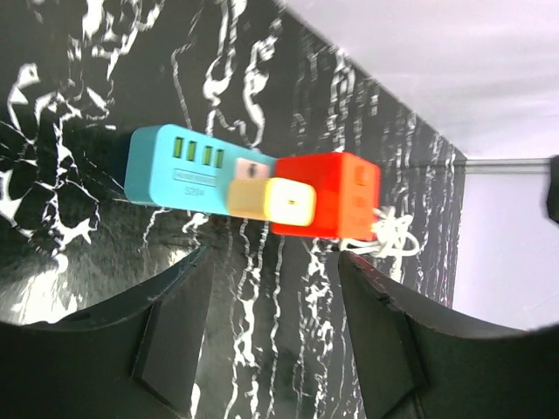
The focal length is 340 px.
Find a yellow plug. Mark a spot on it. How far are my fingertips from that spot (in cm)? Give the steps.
Where the fingertips would meet: at (276, 256), depth ≈ 14.9 cm
Yellow plug: at (276, 200), depth ≈ 20.6 cm
Ahead = object depth − fingertip depth = 20.6 − 14.9 = 5.7 cm
Right of the fingertips ≈ -0.1 cm
Down from the fingertips ≈ -2.7 cm
Distance = √(ahead² + right² + down²) = √(5.7² + (-0.1)² + (-2.7)²) = 6.3 cm
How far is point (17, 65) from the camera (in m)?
0.166
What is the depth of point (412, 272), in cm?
60.5
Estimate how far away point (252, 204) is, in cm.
21.2
